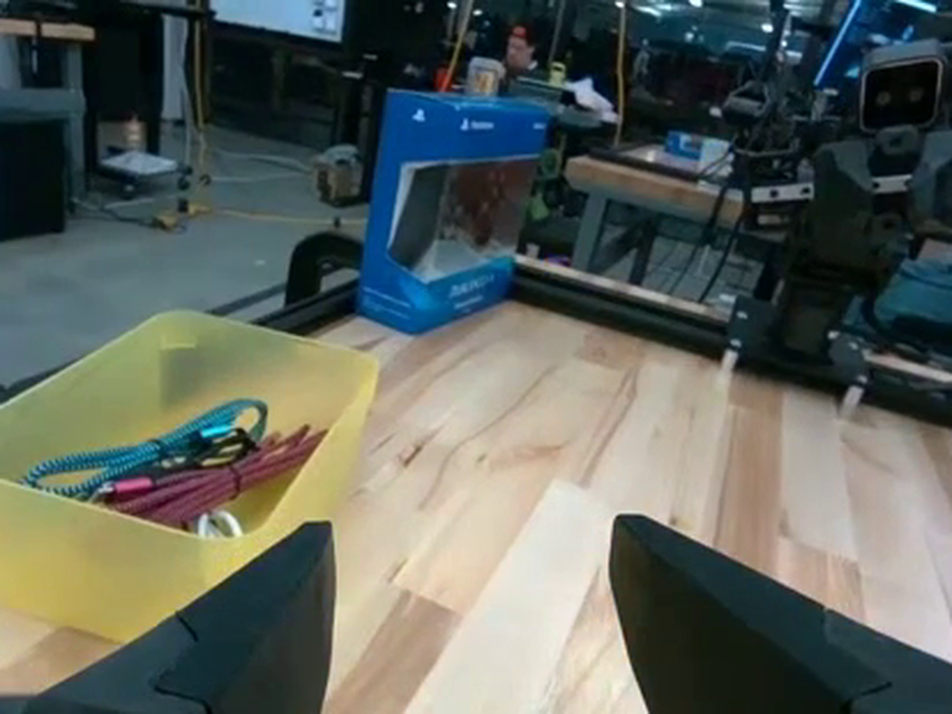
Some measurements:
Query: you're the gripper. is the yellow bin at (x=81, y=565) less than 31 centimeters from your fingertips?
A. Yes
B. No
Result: A. Yes
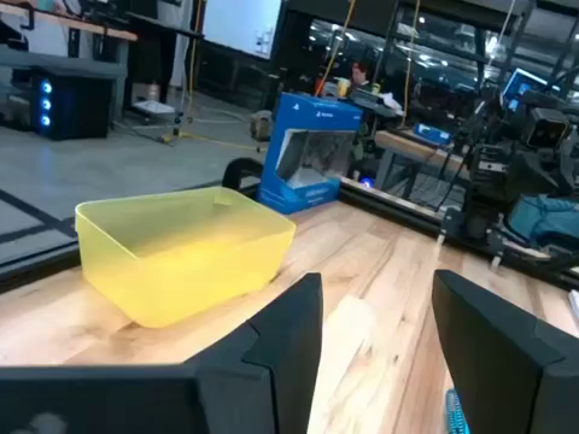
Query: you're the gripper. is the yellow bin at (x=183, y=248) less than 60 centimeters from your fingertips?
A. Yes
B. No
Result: A. Yes
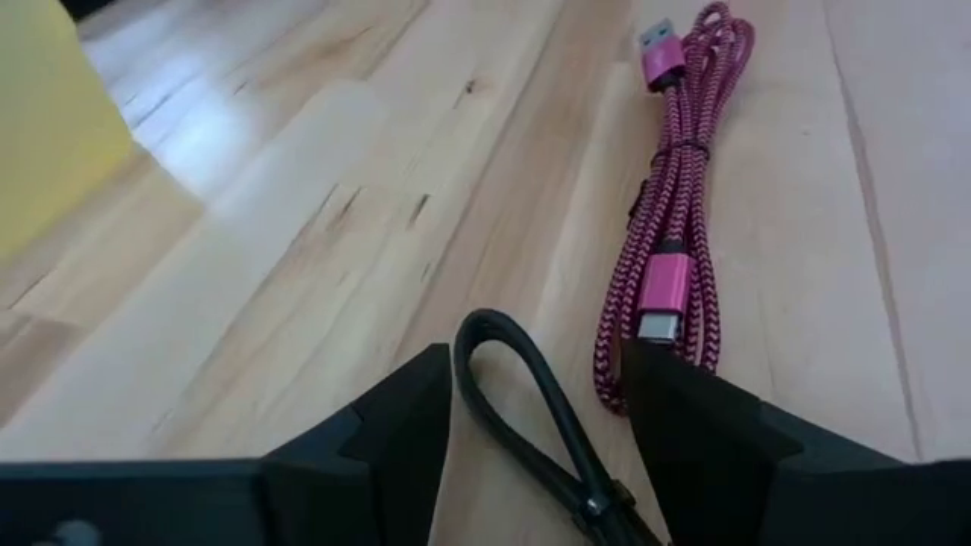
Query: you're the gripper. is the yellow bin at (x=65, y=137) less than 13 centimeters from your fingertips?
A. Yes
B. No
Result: B. No
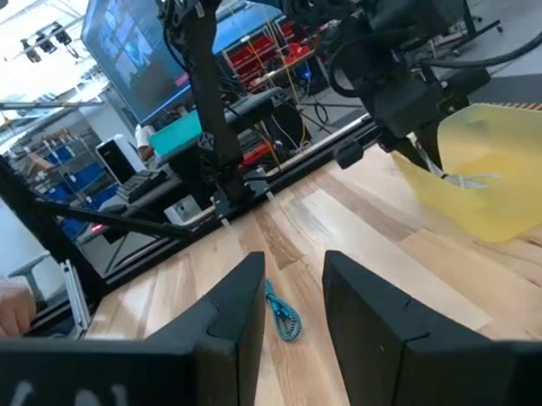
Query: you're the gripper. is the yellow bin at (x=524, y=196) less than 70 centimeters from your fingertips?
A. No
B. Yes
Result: B. Yes
